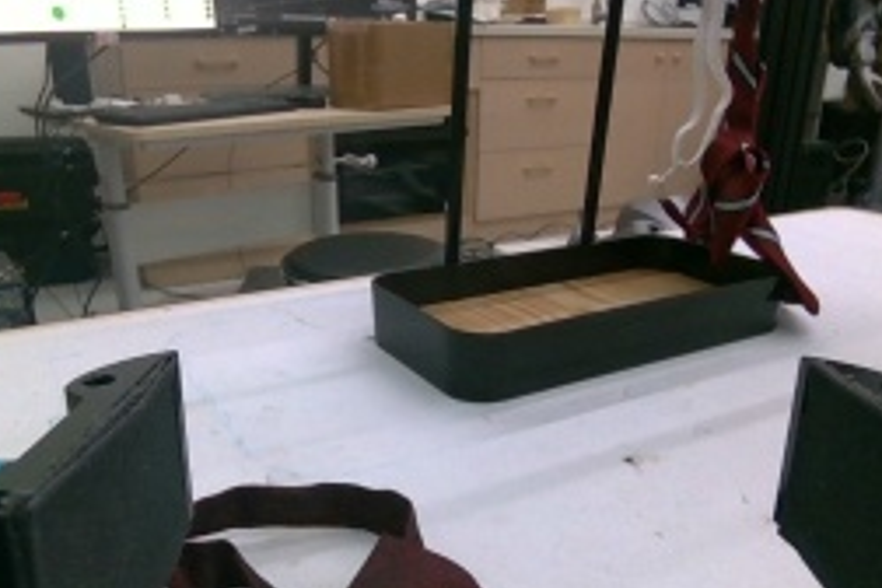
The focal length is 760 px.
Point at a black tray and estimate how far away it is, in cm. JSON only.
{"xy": [484, 365], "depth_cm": 30.4}
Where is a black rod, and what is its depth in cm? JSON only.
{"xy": [586, 232], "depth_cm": 43.8}
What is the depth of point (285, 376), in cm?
33.6
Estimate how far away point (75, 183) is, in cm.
244.0
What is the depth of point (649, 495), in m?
0.247
